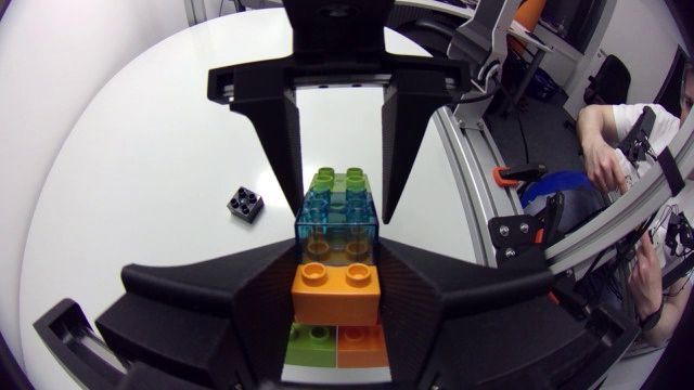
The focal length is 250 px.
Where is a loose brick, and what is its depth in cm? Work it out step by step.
Location: (246, 203)
Edges: (237, 217), (254, 191)
Size in the image = sqrt((254 - 237)**2 + (217 - 191)**2) = 31 px
Actual size ~ 3.6 cm
Distance from the camera = focal length * actual size / size in the image = 250 * 3.6 / 31 = 29.0 cm
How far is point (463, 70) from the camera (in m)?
0.12
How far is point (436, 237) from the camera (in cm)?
28.0
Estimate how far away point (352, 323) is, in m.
0.09
